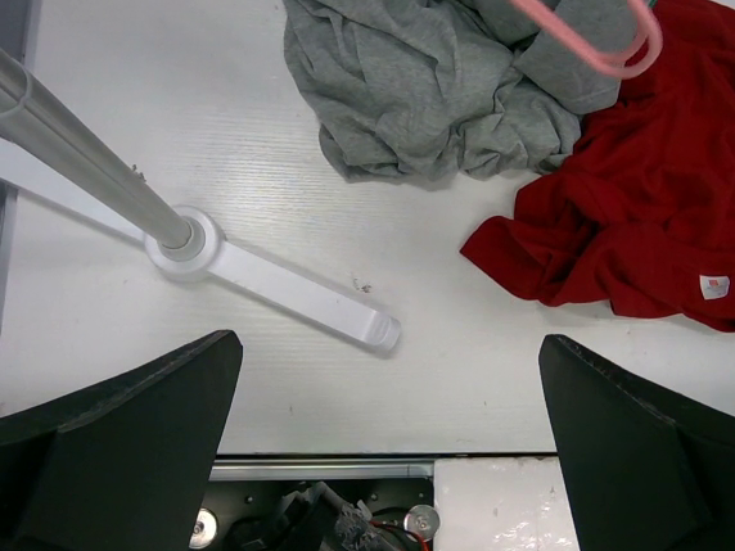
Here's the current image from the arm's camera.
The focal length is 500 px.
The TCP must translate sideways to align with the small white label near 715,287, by 11.0 inches right.
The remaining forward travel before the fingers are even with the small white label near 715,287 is 7.9 inches.
